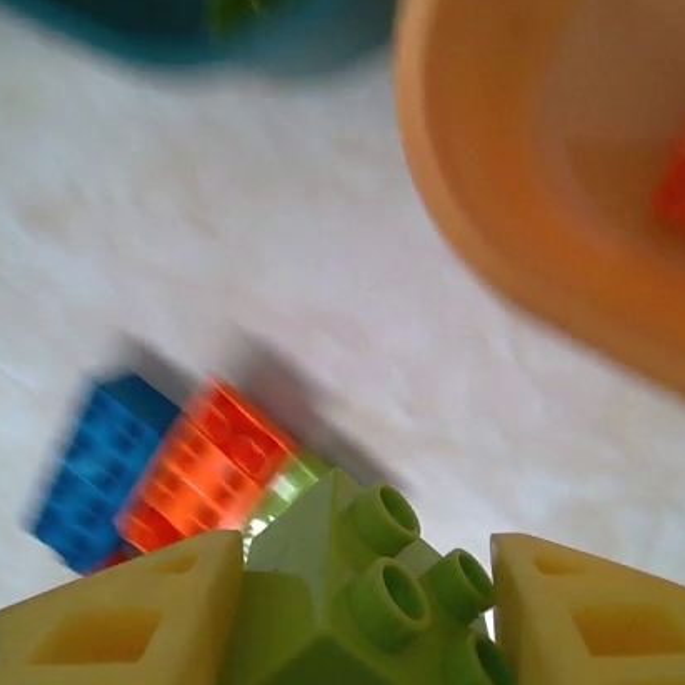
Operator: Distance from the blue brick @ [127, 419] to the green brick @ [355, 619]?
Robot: 6.0 inches
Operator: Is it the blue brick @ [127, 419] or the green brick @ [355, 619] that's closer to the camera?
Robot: the green brick
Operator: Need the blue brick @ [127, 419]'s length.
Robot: 2.6 inches
